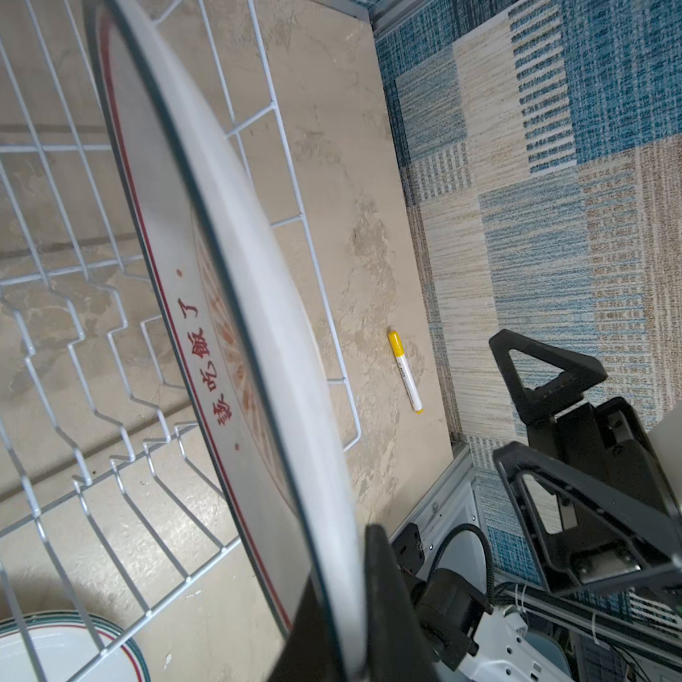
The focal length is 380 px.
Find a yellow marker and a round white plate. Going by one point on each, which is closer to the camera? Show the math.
Yellow marker: pixel (395, 339), depth ≈ 58.6 cm
Round white plate: pixel (228, 294), depth ≈ 5.4 cm
Compare the depths: 5.4 < 58.6
Closer to the camera: round white plate
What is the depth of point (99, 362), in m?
0.31
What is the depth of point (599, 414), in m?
0.27
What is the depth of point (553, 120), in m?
0.52
